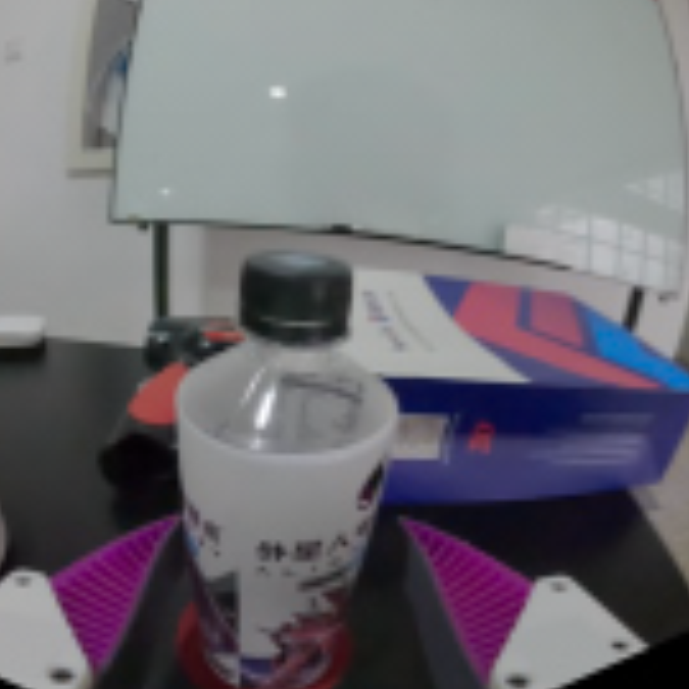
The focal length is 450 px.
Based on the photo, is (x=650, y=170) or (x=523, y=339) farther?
(x=650, y=170)

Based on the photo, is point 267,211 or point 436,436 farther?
point 267,211

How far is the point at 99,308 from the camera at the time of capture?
1218mm

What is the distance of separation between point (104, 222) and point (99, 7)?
684 mm

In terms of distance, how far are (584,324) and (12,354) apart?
669 millimetres

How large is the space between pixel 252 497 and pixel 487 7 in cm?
92.3

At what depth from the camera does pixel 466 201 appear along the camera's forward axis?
744mm

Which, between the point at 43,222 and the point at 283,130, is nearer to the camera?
the point at 283,130

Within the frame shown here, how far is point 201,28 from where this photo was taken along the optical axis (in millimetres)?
621

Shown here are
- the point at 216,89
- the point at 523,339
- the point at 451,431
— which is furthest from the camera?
the point at 216,89

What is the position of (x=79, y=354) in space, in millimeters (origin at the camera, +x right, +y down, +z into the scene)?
(-306, 10, 454)

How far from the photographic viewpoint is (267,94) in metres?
0.67

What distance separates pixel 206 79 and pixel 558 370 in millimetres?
707

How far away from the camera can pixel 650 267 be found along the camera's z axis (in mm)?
813

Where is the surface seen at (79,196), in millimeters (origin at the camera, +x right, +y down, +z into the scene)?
(-760, -443, 1085)

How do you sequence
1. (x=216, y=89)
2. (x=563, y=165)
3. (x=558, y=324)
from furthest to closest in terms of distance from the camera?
1. (x=563, y=165)
2. (x=216, y=89)
3. (x=558, y=324)

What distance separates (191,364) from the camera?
1.239ft

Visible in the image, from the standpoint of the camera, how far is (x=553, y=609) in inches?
3.45

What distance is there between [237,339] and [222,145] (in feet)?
1.51

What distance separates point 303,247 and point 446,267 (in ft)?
1.28

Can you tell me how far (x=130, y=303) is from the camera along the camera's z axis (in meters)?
1.22

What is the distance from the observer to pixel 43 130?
99.0 cm

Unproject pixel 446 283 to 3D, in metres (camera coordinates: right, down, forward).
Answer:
(0.128, -0.076, 0.543)
